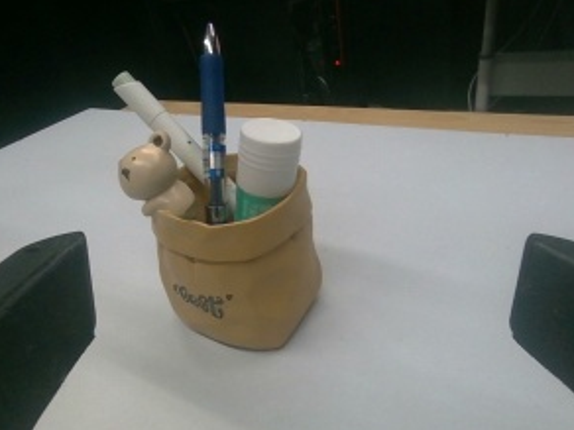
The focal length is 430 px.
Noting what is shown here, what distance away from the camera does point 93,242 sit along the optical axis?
0.323m

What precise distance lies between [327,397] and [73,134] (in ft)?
1.733

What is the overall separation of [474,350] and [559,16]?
1.904 metres

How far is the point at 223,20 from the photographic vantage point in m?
1.459

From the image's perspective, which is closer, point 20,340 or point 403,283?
point 20,340

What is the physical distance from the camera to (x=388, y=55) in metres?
1.861

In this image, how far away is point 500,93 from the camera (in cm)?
163.0

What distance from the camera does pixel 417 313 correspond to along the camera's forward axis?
0.221m

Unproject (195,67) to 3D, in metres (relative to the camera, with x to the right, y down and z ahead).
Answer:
(-0.346, -0.554, 1.585)

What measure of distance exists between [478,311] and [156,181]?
166mm

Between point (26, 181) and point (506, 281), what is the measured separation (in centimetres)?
46.5

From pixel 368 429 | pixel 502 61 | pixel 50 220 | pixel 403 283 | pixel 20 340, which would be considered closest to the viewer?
pixel 20 340

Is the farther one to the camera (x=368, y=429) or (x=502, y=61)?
(x=502, y=61)

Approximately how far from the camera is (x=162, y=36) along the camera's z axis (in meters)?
1.439

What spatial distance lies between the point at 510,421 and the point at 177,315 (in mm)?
160

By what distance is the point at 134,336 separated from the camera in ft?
0.760

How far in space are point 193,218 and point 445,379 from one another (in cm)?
13.3

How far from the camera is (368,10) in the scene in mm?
1836

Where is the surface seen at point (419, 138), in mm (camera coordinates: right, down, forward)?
(120, -70, 400)

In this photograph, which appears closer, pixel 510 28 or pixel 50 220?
pixel 50 220

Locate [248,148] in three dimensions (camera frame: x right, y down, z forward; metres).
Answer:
(-0.016, -0.027, 0.173)

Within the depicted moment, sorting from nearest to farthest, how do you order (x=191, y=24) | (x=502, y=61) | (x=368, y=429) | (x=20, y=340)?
1. (x=20, y=340)
2. (x=368, y=429)
3. (x=191, y=24)
4. (x=502, y=61)

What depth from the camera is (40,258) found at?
2.60 inches
